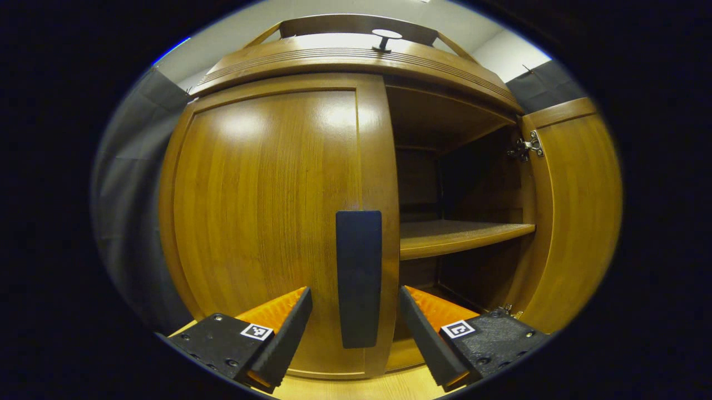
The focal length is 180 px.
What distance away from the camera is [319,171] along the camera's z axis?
0.142 metres

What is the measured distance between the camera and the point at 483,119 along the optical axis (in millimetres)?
222

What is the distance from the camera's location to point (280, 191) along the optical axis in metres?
0.137

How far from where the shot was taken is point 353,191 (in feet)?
0.471

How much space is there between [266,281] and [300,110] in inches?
7.20

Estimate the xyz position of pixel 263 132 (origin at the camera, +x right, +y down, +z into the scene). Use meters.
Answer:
(-0.085, -0.074, 0.139)

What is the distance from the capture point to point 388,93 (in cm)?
19.4

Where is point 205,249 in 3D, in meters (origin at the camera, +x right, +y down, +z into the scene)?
(-0.147, 0.053, 0.123)

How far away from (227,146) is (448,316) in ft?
0.778

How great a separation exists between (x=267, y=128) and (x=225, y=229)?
0.113 metres

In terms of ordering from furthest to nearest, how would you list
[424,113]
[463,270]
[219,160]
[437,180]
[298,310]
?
[437,180] → [463,270] → [424,113] → [219,160] → [298,310]

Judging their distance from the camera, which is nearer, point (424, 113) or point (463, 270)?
point (424, 113)

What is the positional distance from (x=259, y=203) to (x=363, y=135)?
11.2 centimetres

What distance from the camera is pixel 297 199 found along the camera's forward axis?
0.138 metres

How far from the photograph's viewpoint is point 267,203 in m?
0.135

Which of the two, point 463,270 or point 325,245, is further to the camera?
point 463,270

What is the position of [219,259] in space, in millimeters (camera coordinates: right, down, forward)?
(-128, 62, 125)

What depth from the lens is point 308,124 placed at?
0.475 feet

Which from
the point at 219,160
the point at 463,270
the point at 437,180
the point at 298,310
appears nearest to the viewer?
the point at 298,310

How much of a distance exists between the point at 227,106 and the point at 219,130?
0.127ft

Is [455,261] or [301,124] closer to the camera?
[301,124]

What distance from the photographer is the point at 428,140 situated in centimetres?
40.6
